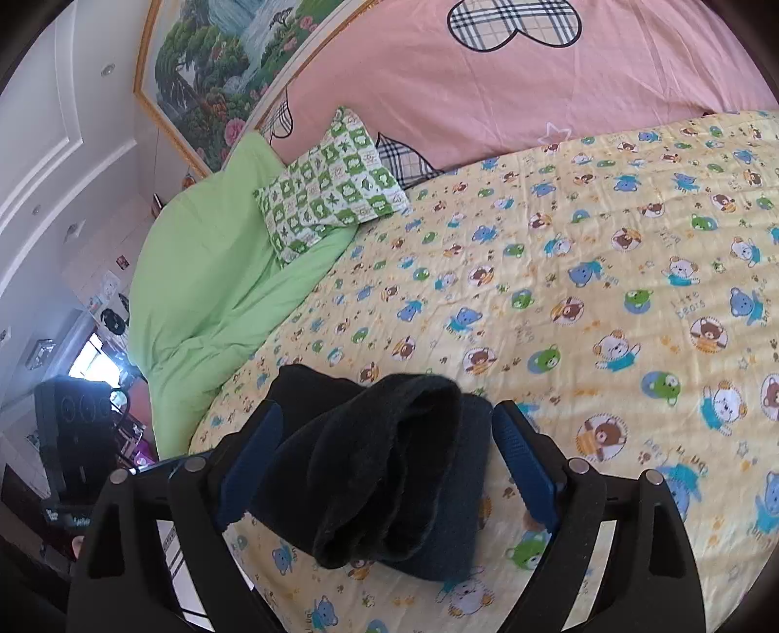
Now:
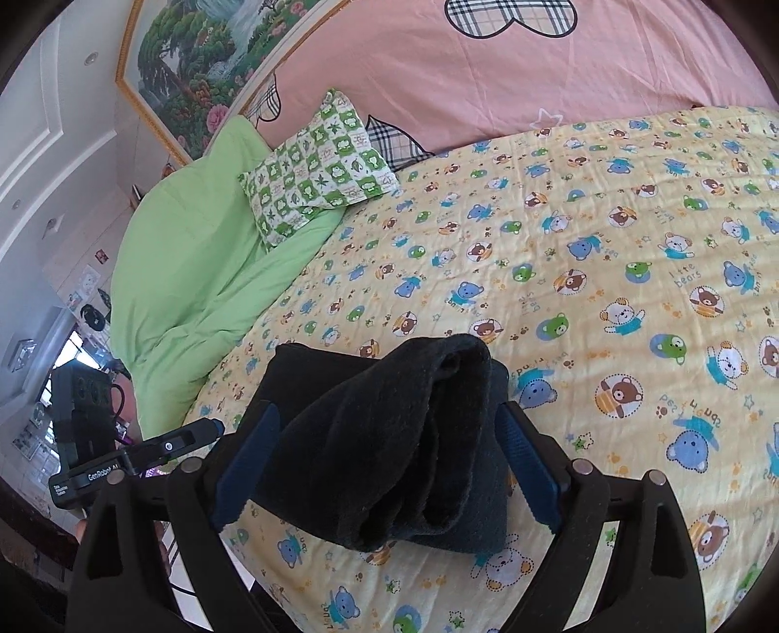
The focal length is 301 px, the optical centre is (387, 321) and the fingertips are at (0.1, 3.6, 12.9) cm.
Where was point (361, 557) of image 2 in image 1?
[343, 571]
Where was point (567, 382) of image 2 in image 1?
[551, 419]
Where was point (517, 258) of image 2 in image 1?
[517, 284]
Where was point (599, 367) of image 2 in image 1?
[585, 405]
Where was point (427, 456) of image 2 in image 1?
[394, 488]
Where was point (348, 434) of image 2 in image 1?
[326, 461]
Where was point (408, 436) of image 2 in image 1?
[373, 469]
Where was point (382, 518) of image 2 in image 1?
[347, 541]
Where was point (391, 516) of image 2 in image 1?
[355, 540]
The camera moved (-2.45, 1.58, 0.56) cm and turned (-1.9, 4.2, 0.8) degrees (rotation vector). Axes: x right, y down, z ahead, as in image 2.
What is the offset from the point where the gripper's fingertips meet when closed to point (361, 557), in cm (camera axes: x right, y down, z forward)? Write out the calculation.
Same point in image 1: (343, 571)
Lens distortion: too large to triangulate
Depth by eye: about 16.9 cm
Right of the camera: about -1.8 cm
Down from the camera: about 17.2 cm
Offset = (right, down, depth) - fingertips = (-1.8, 17.2, 16.9) - (0.1, 3.6, 12.9) = (-1.9, 13.6, 4.0) cm
Between the fingers? no
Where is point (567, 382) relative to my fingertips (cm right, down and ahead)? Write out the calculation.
Same point in image 1: (551, 419)
Lens distortion: too large to triangulate
Depth by eye: about 16.9 cm
Right of the camera: about 11.9 cm
Down from the camera: about 4.0 cm
Offset = (right, down, depth) - fingertips = (11.9, 4.0, 16.9) - (0.1, 3.6, 12.9) = (11.8, 0.4, 4.0) cm
Between the fingers? no
